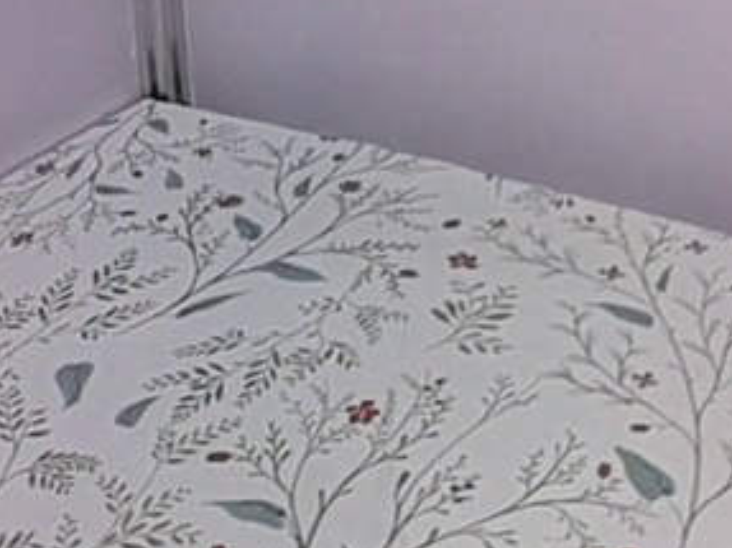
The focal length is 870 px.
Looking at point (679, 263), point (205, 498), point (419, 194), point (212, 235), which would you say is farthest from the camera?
point (419, 194)

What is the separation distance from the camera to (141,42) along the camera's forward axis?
687 millimetres

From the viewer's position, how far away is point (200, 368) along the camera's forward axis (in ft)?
1.27

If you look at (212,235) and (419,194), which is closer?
(212,235)

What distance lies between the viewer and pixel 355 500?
0.32 m

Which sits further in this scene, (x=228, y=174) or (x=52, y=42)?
(x=52, y=42)

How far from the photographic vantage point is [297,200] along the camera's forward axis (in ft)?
1.70

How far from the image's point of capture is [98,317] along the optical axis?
42.2cm

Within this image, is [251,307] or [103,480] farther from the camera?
[251,307]

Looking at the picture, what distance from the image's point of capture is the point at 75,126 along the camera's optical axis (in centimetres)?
65.0

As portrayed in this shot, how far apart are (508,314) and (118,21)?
425 millimetres

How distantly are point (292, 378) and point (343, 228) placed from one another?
13.1 centimetres

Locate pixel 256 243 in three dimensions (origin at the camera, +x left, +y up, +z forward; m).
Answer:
(0.061, 0.017, 0.478)

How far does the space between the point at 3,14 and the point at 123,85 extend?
145 mm

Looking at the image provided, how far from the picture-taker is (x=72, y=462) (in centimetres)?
33.9

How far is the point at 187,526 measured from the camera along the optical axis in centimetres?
31.2

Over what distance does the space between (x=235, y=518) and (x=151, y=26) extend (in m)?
0.48

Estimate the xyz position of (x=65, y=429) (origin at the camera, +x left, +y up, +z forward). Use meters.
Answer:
(0.130, -0.066, 0.355)

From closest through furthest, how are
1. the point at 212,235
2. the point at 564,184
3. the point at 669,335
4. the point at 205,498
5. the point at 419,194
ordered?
1. the point at 205,498
2. the point at 669,335
3. the point at 212,235
4. the point at 419,194
5. the point at 564,184

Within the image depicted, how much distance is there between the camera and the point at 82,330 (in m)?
0.41

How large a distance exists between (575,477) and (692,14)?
31.1 centimetres

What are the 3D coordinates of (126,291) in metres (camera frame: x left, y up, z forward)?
(0.124, -0.009, 0.439)

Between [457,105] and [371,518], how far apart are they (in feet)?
1.19
